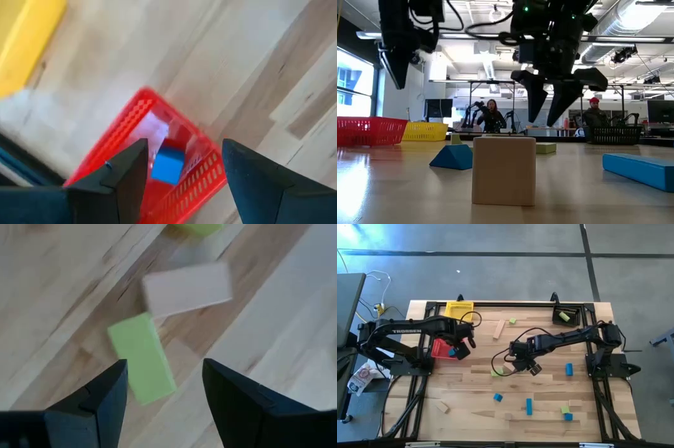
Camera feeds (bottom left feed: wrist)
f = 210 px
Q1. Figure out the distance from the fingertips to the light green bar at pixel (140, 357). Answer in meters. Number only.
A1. 0.049

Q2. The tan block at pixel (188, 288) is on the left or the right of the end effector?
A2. right

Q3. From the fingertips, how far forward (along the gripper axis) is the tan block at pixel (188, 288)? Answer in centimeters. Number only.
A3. 6.1

